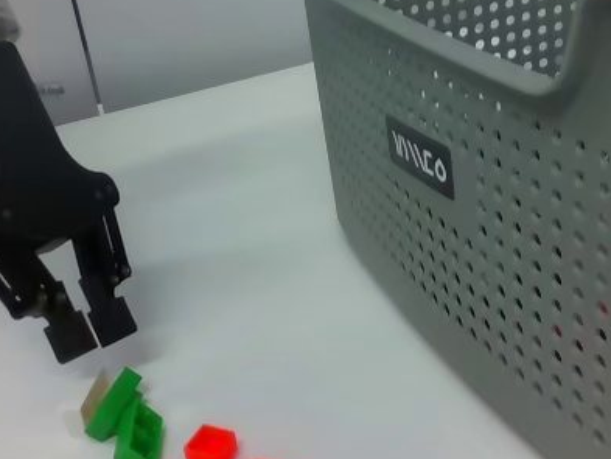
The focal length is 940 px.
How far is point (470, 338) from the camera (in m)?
0.375
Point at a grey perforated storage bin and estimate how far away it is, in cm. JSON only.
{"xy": [583, 279], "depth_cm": 28.8}
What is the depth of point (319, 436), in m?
0.389
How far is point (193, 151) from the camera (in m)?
0.671
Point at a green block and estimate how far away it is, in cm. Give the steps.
Location: (142, 427)
Opposite edges: (119, 435), (162, 442)
Span in the image = √((162 - 119)² + (442 - 435)²) = 44 px
Real span ≈ 1.9 cm
Distance from the camera = focal length × real span / span in the image = 940 × 1.9 / 44 = 40.6 cm
